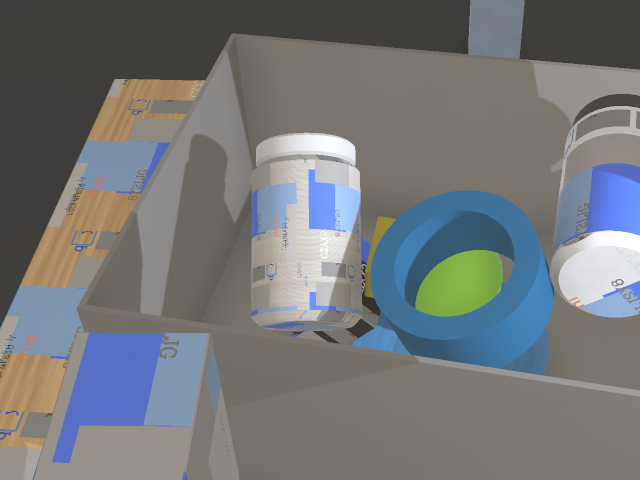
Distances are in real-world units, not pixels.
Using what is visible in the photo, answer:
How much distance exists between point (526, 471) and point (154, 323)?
0.771 ft

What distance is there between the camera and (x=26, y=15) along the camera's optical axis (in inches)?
114.47

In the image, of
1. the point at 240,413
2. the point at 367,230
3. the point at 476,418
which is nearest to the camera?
the point at 476,418

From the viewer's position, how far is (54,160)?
2415mm

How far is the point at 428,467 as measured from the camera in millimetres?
620

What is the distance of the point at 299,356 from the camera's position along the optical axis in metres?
0.576

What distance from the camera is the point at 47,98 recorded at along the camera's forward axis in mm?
2602

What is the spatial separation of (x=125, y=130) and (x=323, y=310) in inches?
17.00

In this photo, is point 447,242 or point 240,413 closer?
point 240,413

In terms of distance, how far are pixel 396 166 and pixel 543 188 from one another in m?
0.122

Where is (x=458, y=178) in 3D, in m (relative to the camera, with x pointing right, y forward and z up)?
(0.115, 0.844, 0.051)

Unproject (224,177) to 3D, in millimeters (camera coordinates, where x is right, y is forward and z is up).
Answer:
(-77, 820, 51)

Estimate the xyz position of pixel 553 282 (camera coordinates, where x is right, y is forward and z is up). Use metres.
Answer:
(0.146, 0.634, -0.027)

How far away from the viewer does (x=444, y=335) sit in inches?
23.60

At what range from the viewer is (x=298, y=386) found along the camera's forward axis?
0.596m

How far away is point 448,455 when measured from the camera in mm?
606

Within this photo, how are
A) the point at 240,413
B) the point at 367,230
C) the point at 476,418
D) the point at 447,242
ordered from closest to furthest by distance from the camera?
1. the point at 476,418
2. the point at 240,413
3. the point at 447,242
4. the point at 367,230

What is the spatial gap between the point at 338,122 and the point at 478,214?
0.227 m

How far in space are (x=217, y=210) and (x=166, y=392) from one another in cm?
41.7

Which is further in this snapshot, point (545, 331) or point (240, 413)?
point (545, 331)

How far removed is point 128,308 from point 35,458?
0.152m

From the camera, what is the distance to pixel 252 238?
688 millimetres

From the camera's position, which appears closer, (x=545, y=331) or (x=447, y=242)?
(x=447, y=242)
